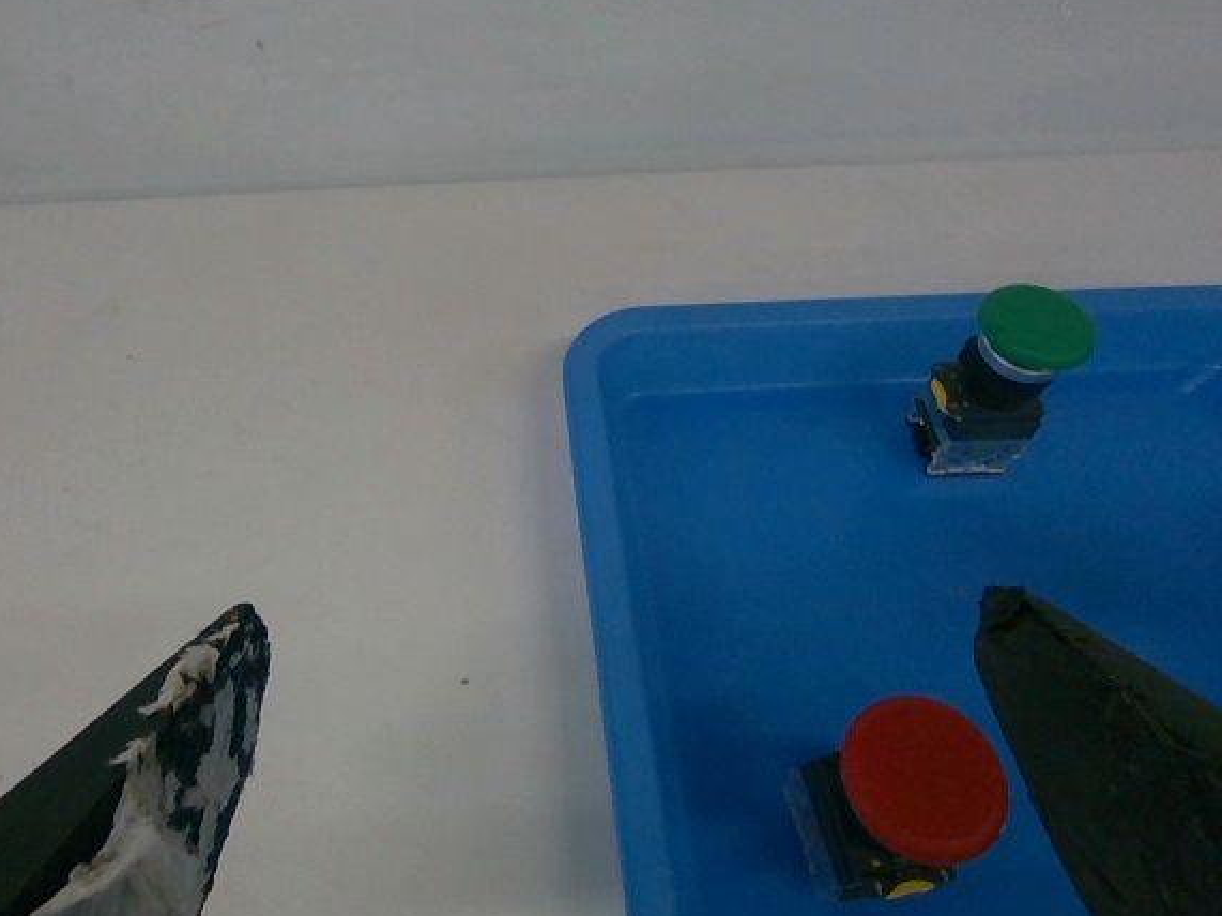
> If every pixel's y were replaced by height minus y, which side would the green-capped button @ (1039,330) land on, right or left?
right
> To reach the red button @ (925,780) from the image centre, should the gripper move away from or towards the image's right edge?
towards
